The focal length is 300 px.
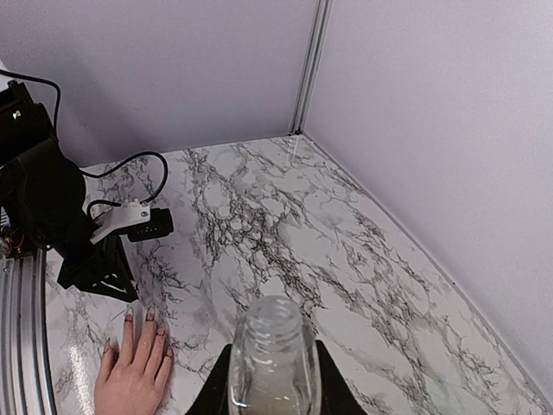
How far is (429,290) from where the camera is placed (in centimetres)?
50.0

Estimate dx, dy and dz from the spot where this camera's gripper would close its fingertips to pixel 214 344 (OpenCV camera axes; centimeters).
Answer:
(-7.6, 14.1, 28.5)

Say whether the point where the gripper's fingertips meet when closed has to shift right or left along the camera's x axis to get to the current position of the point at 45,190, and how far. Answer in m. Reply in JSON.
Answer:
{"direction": "left", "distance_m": 0.180}

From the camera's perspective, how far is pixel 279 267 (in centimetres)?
50.1

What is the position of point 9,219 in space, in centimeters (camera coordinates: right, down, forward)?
(-50.4, 2.7, 42.4)

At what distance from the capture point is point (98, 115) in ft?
2.01

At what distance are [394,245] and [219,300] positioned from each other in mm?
373

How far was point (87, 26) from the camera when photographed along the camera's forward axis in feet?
1.55

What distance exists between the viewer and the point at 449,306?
474 millimetres

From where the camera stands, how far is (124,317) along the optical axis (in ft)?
1.25

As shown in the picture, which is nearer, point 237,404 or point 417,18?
point 237,404

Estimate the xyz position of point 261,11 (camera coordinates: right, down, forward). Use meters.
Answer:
(-0.020, -0.489, 0.646)

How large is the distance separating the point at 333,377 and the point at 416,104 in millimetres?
620

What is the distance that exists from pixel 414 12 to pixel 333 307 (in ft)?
1.98

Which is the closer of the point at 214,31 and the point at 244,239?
the point at 244,239

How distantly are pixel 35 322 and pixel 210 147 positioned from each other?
577mm

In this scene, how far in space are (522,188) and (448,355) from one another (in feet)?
1.02

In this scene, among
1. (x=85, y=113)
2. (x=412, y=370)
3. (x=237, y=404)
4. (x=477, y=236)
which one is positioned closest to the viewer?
(x=237, y=404)

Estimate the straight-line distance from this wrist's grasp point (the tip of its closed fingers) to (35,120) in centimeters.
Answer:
30.3

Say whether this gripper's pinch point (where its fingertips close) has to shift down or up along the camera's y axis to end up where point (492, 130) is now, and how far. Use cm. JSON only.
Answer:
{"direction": "up", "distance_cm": 18.4}

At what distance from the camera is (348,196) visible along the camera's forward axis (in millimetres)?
685

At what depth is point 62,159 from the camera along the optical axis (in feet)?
0.67

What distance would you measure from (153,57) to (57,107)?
25.3cm

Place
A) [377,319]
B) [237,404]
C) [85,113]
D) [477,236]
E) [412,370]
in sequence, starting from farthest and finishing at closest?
1. [85,113]
2. [477,236]
3. [377,319]
4. [412,370]
5. [237,404]

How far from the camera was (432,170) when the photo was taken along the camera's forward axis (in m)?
0.55

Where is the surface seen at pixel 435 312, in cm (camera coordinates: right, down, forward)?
(30.4, 19.6, 46.1)

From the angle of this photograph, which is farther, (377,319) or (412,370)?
(377,319)
